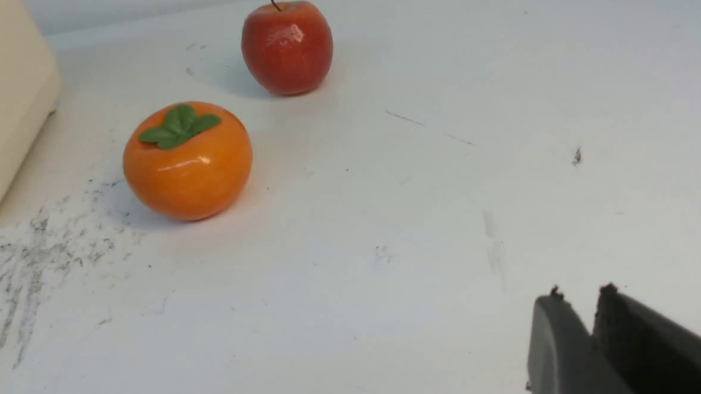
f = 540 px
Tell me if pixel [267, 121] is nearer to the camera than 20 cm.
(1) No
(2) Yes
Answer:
1
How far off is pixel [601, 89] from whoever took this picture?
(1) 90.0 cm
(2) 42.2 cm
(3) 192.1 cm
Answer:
2
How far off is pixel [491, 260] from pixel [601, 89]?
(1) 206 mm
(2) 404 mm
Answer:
1
